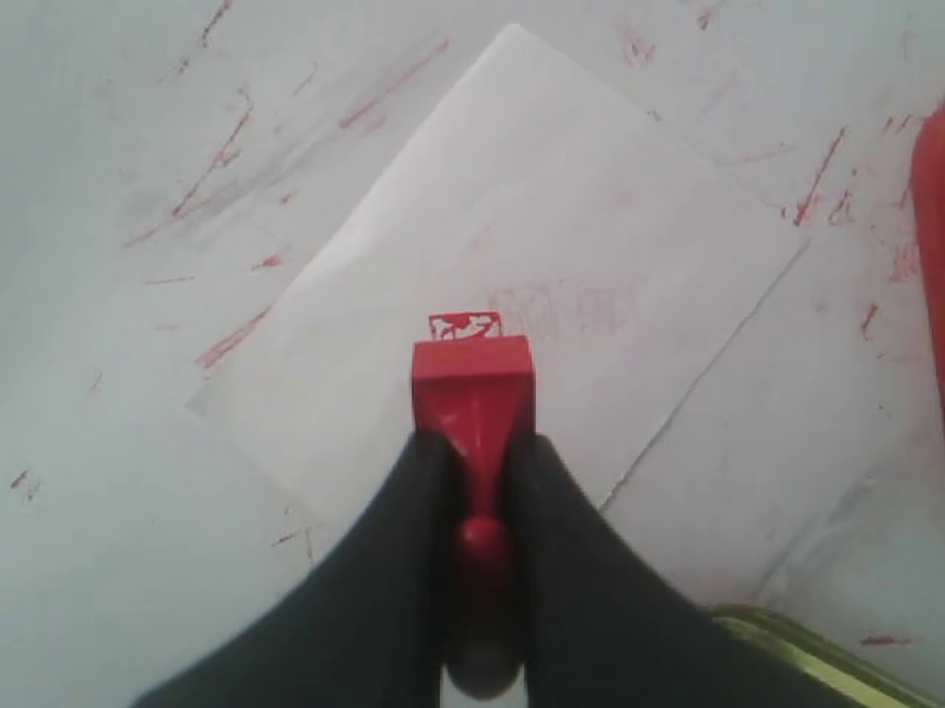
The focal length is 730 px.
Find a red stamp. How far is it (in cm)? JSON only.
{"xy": [470, 381], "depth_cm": 11.3}
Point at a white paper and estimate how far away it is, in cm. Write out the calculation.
Position in the image: (519, 252)
Endpoints: (358, 205), (647, 447)
Apparent span = √((647 - 358)² + (447 - 205)²) = 377 px
Physical span ≈ 10.4 cm
Distance = focal length · physical span / apparent span = 730 · 10.4 / 377 = 20.1 cm
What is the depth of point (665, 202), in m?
0.205
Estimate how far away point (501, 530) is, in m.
0.105
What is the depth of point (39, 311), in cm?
20.5
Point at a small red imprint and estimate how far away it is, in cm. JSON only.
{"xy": [461, 323], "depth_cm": 20.2}
